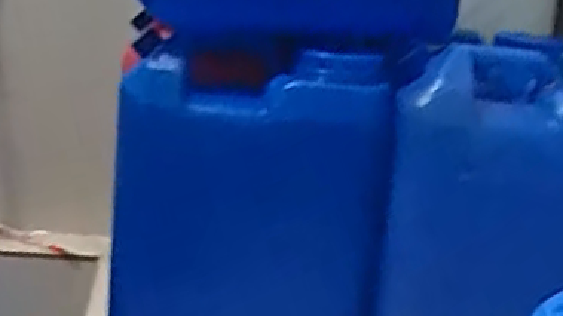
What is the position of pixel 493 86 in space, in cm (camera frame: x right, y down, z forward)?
(25.8, -8.6, 105.6)

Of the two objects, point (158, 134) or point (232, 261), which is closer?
point (158, 134)

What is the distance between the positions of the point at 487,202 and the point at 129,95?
1.547 ft

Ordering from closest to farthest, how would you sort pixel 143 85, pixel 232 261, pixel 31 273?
pixel 143 85
pixel 232 261
pixel 31 273

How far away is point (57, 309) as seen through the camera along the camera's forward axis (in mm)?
1468

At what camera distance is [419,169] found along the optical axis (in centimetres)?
107.8

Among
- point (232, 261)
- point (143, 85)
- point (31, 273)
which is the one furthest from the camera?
point (31, 273)

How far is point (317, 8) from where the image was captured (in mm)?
1128

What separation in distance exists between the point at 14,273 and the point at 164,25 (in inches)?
22.31

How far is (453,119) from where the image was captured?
1043 mm

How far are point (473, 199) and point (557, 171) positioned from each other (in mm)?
111

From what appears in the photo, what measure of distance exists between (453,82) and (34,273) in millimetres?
805

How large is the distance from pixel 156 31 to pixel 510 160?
0.493 meters

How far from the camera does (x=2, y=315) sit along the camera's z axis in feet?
4.870

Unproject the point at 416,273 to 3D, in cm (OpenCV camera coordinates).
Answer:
(18.2, 15.6, 118.1)

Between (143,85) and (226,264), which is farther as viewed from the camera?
(226,264)

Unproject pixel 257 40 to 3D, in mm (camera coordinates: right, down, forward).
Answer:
(-31, -155, 1152)

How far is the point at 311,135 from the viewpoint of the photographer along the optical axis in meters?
1.117

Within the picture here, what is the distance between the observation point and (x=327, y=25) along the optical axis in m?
1.176

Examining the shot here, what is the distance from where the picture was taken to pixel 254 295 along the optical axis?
1246mm

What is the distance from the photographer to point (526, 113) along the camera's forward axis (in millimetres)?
1080
